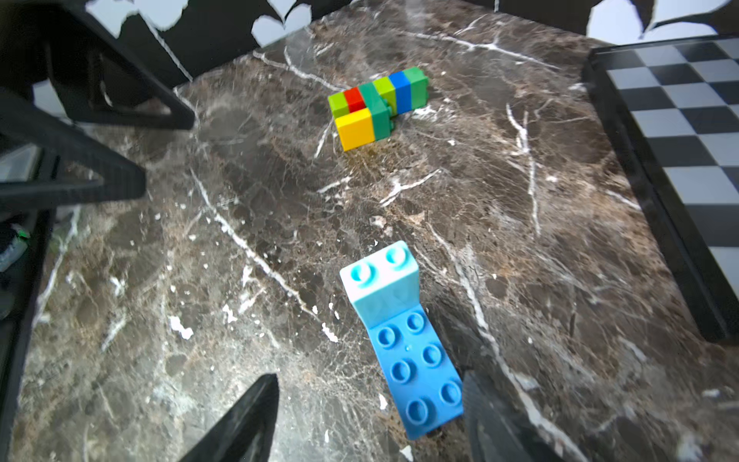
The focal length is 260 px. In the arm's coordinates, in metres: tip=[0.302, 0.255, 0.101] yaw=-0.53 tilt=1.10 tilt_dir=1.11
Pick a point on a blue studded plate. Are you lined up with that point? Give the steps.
Blue studded plate: pixel (415, 368)
Spot straight below the gripper: (385, 410)
Gap right in the picture ≈ 0.019 m
Gap up in the picture ≈ 0.011 m
Picture right, in the arm's axes = (cos(yaw), sin(yaw)) = (cos(-0.53), sin(-0.53)) = (0.863, -0.506)
Picture up, in the arm's axes = (-sin(yaw), cos(yaw)) = (0.506, 0.863)
Move = gap right × picture right + gap up × picture up = 0.019 × (0.863, -0.506) + 0.011 × (0.506, 0.863) = (0.022, 0.000) m
Target = tip + move = (0.302, 0.255) + (0.022, 0.000) = (0.324, 0.255) m
Distance to move = √(0.022² + 0.000²) = 0.022 m
Lined up (within 0.02 m)? 0.022 ≥ 0.02, so no
